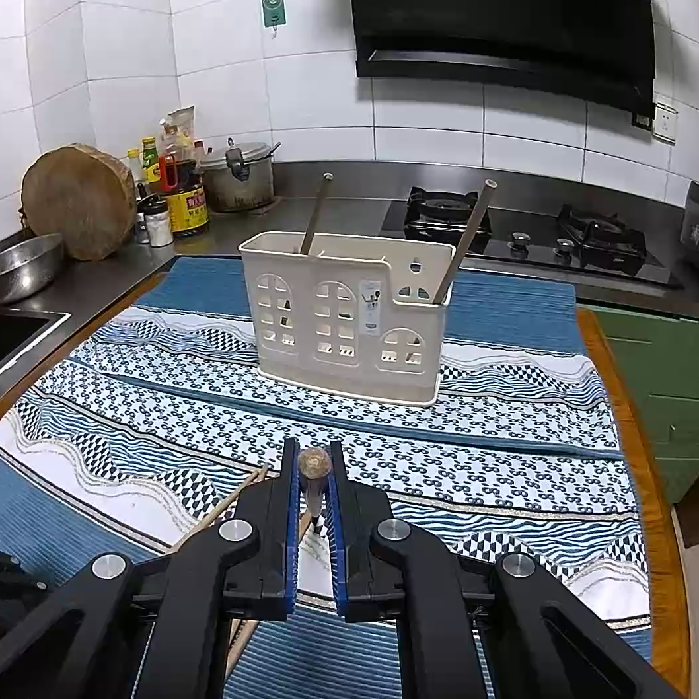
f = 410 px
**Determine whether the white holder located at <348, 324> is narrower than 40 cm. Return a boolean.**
true

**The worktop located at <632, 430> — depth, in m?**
about 0.319 m

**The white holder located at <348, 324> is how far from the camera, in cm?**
about 36.1 cm

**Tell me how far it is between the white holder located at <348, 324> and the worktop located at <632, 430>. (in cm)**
about 32.5 cm

